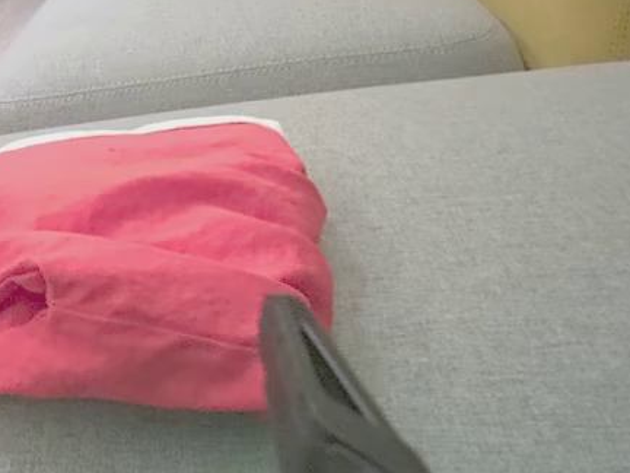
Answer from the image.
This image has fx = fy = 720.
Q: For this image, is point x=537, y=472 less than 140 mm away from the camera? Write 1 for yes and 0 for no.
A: 0
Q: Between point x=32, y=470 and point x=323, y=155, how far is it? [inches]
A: approx. 9 in
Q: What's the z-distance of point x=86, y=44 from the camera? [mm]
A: approx. 739 mm
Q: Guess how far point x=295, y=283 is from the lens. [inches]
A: approx. 9 in
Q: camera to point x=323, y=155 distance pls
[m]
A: approx. 0.39 m
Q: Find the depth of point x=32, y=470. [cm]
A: approx. 21 cm
